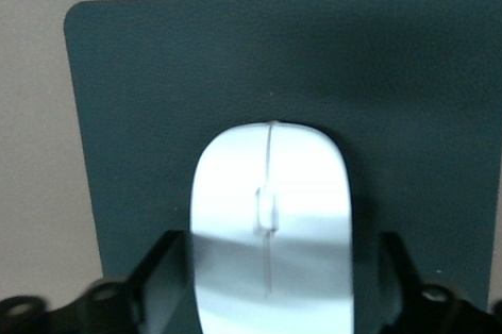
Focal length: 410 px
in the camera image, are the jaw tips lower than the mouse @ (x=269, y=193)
Yes.

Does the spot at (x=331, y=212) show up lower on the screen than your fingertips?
No.

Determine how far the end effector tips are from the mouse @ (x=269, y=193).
My estimate: 44 mm.

